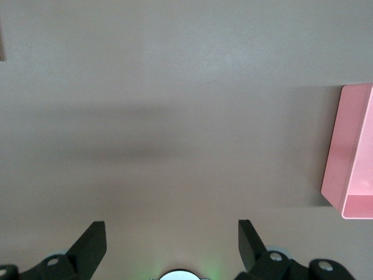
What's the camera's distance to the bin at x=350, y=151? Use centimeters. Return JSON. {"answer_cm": 51.8}
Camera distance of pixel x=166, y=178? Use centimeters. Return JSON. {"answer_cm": 60.9}
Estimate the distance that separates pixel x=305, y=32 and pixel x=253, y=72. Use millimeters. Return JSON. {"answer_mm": 147}
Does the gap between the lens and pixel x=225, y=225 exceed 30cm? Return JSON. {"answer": true}
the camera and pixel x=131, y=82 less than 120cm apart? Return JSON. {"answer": true}
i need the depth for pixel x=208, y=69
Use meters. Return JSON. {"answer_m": 0.534}
